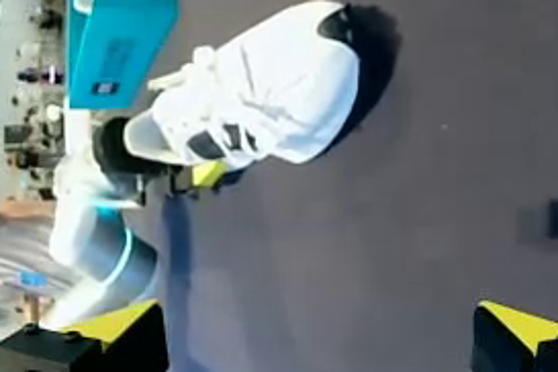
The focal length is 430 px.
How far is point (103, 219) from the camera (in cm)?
55.6
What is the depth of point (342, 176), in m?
0.343
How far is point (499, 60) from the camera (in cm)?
23.0
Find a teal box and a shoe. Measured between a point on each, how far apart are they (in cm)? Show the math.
Teal box: at (113, 43), depth ≈ 63.0 cm
Shoe: at (254, 99), depth ≈ 31.2 cm
Difference in the image plane ≈ 32.2 cm
Depth difference = 63.0 - 31.2 = 31.8 cm
Straight-line distance = sqrt(difference in the image plane^2 + depth difference^2) = sqrt(32.2^2 + 31.8^2) = 45.3 cm
